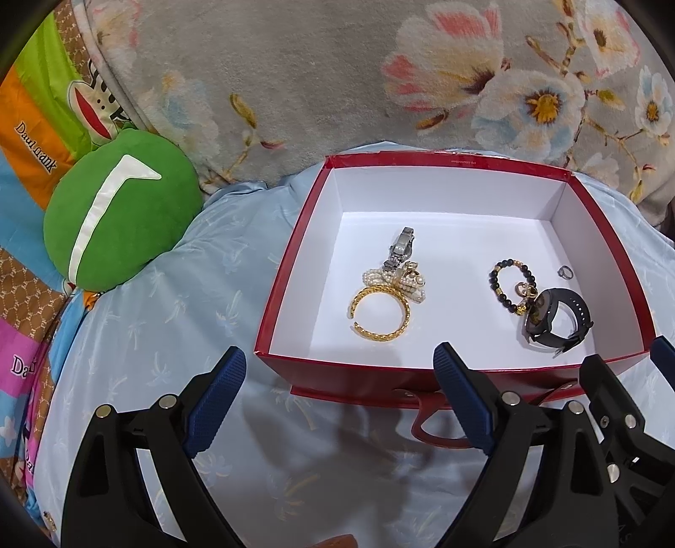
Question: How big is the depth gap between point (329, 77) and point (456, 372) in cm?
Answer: 20.2 cm.

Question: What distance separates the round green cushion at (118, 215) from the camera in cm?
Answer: 33.0 cm.

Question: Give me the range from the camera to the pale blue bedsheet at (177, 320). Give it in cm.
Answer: 28.5 cm.

